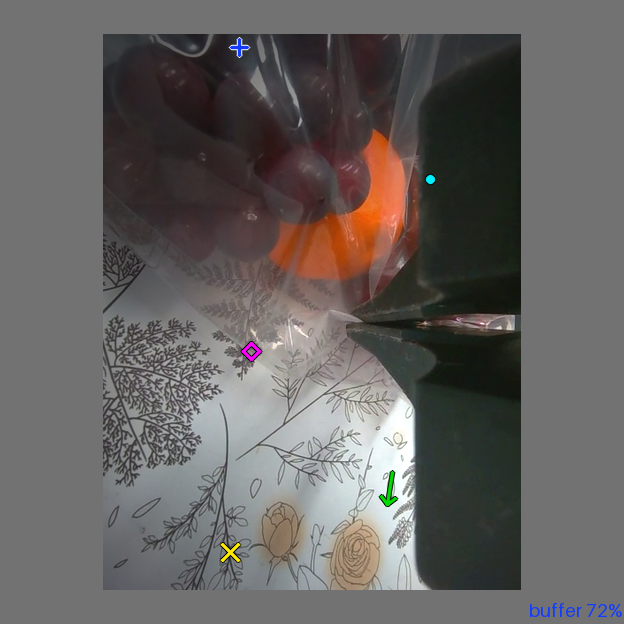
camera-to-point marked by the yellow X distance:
0.124 metres
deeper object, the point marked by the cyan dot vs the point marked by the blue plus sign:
the point marked by the blue plus sign
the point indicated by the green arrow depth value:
0.162 metres
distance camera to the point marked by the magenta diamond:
0.150 metres
